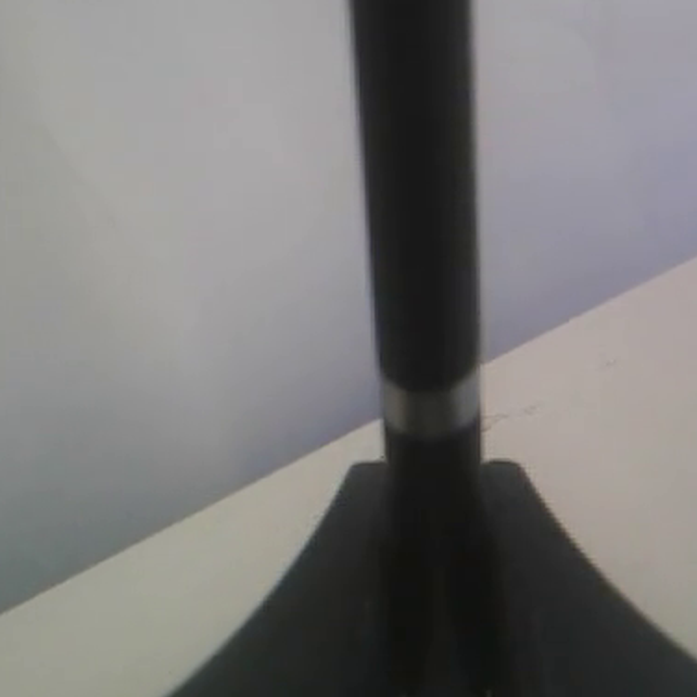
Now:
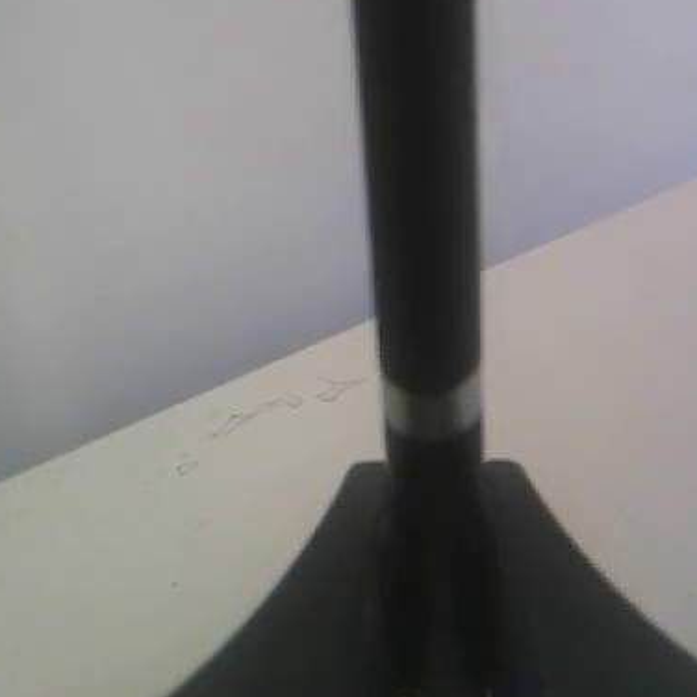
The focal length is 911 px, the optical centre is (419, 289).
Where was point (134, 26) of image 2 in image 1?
[257, 87]
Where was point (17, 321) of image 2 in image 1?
[173, 379]
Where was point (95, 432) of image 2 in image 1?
[253, 480]
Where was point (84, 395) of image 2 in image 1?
[240, 445]
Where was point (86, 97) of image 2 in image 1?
[218, 160]
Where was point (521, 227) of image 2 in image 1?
[666, 242]
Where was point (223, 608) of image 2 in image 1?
hidden
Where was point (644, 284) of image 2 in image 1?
out of view
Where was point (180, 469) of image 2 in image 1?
hidden
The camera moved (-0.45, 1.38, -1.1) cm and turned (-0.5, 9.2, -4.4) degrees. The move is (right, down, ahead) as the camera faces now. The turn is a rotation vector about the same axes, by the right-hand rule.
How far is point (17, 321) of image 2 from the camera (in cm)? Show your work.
Match in image 1: (173, 379)
Lens distortion: small
Corrected for the turn = (173, 379) rotated by (0.5, -9.2, 4.4) degrees = (1, 350)
Shift in y = 350 - 321 = 29 px
Pixels from centre = 350 - 289 = 61 px
Depth = (focal length * move down - pixels from centre * move ahead) / shift = (911 * 1.38 - 61 * (-1.1)) / 29 = (1257.18 - (-67.1)) / 29 = 1324.28 / 29 = 45.7 cm
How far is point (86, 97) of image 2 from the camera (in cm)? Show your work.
Match in image 1: (218, 160)
Lens distortion: small
Corrected for the turn = (218, 160) rotated by (0.5, -9.2, 4.4) degrees = (69, 124)
Shift in y = 124 - 97 = 27 px
Pixels from centre = 124 - 289 = -165 px
Depth = (focal length * move down - pixels from centre * move ahead) / shift = (911 * 1.38 - (-165) * (-1.1)) / 27 = (1257.18 - 181.5) / 27 = 1075.68 / 27 = 39.8 cm
